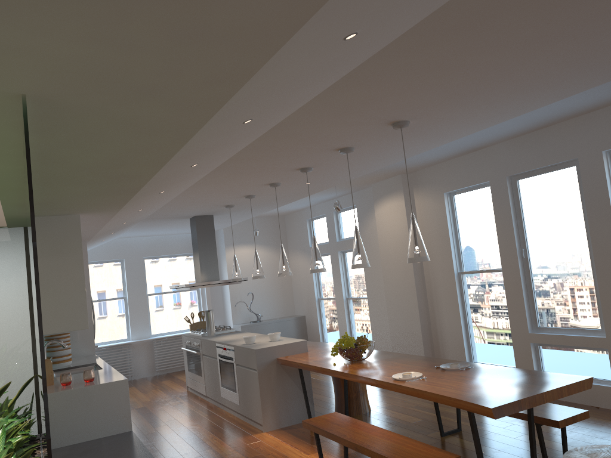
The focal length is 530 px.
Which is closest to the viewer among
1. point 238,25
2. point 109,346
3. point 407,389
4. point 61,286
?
point 238,25

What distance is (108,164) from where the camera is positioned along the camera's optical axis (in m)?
2.92

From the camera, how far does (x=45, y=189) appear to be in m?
3.40

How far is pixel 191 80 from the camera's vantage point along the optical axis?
1850mm

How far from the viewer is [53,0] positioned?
1.26 meters

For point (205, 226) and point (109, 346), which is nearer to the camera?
point (205, 226)

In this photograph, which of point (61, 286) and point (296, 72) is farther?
point (61, 286)

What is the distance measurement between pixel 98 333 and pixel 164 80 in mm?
8461

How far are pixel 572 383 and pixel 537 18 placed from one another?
2163 mm

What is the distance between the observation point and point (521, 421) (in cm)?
476

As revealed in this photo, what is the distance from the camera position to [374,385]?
3988mm

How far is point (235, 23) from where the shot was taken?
4.85 feet

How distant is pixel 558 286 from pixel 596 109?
1748 mm

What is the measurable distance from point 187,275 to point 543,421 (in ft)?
25.2

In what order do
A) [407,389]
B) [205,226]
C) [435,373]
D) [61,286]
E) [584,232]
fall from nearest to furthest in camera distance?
[407,389]
[435,373]
[61,286]
[584,232]
[205,226]

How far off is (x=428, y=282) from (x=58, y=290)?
175 inches

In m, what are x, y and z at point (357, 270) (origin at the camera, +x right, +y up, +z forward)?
(0.84, -0.67, 8.60)

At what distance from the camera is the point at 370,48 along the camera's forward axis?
228 cm

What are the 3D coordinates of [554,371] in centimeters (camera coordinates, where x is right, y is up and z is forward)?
(255, -146, 541)

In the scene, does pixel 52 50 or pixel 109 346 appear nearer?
pixel 52 50

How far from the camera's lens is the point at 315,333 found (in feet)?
31.9

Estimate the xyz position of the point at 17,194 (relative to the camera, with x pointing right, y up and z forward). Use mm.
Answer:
(-1871, 226, 3432)

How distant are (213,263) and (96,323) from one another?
10.3 ft
